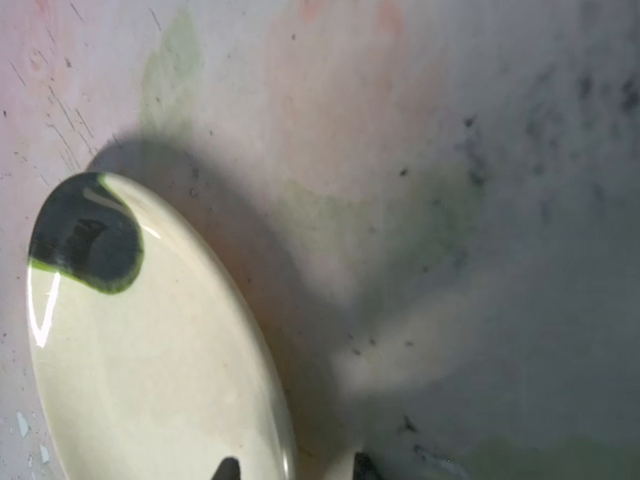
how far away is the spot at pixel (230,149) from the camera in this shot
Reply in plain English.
The estimated depth of the spot at pixel (230,149) from the camera is 4.1 inches.
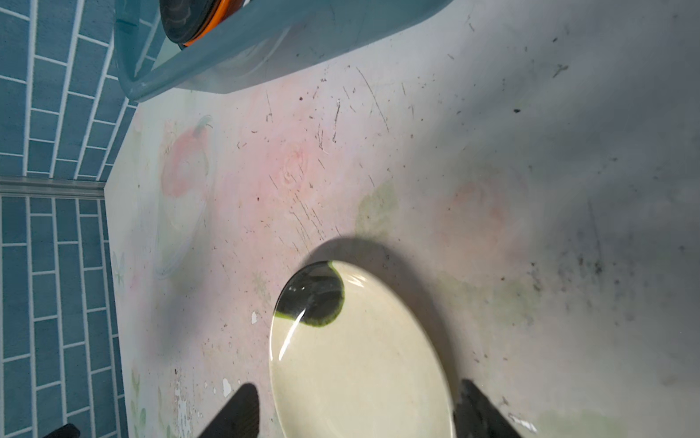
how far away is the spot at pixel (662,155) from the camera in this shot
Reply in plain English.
The estimated depth of the spot at pixel (662,155) from the camera is 4.3 inches.
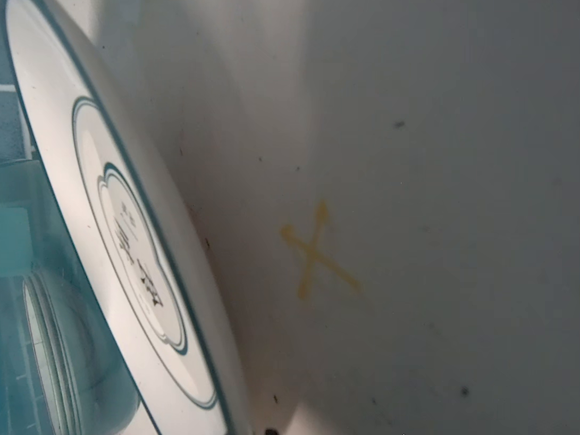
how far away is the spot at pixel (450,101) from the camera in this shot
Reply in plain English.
The estimated depth of the spot at pixel (450,101) from the camera is 2.6 inches.
